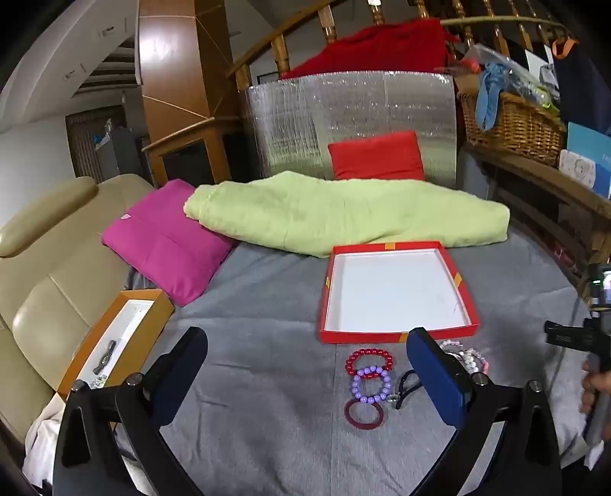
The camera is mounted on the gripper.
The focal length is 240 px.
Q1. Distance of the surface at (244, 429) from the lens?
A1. 26.0 cm.

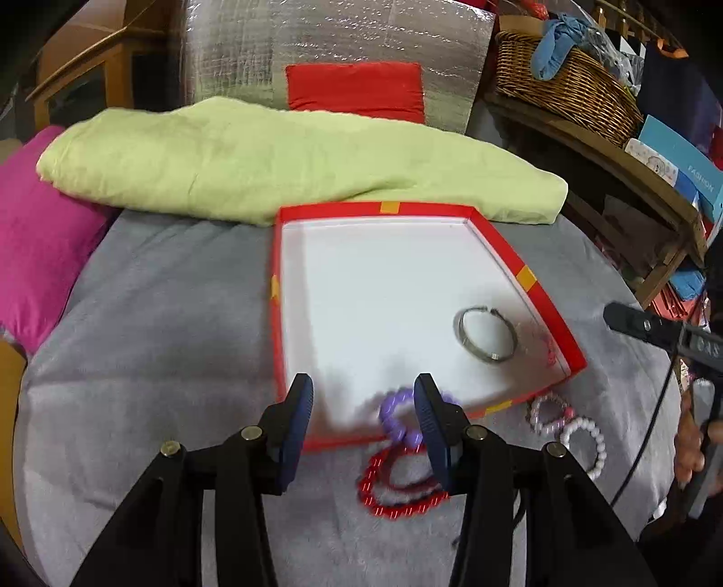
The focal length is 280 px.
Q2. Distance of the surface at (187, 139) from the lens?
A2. 24.6 cm.

